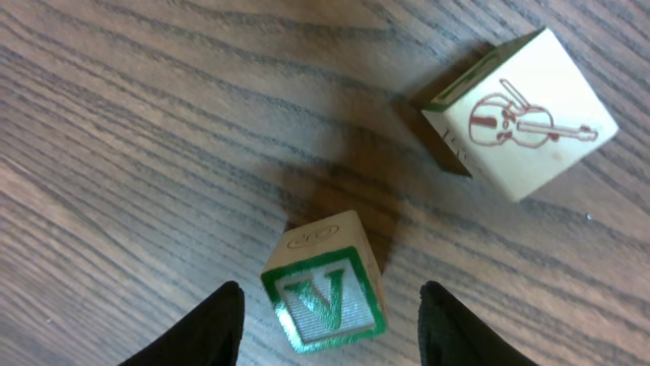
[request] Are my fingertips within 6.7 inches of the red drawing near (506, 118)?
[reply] Yep.
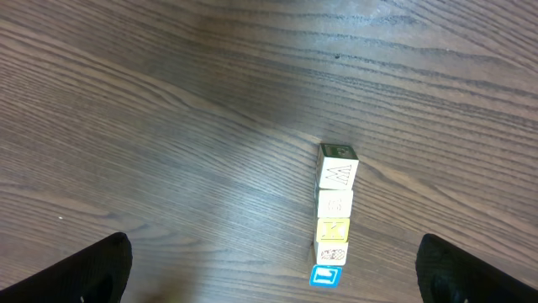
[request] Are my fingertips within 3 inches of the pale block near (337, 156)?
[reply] Nope.
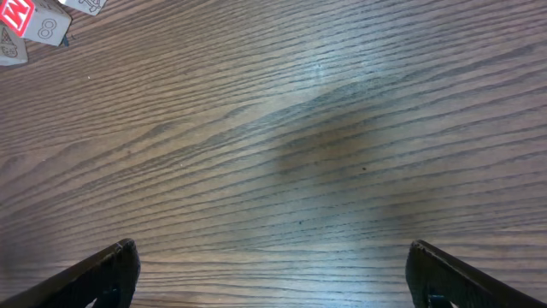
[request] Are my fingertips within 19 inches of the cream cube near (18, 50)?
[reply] Yep.
